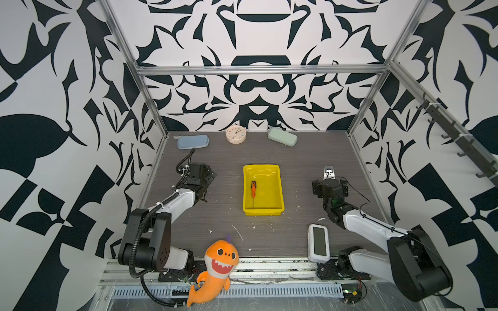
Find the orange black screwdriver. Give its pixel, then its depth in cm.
(254, 183), 97.5 cm
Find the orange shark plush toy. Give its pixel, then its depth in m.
(221, 256), 0.710 m
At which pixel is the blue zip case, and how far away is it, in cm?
(192, 141), 115.1 cm
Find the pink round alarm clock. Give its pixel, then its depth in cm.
(235, 134), 118.9 cm
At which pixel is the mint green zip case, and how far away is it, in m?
(285, 137), 1.183 m
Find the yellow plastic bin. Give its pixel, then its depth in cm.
(268, 201), 93.6 cm
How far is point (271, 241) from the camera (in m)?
0.830
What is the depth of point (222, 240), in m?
0.762
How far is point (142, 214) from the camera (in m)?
0.485
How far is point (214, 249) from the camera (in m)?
0.730
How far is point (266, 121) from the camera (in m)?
1.228
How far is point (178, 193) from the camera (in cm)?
58.9
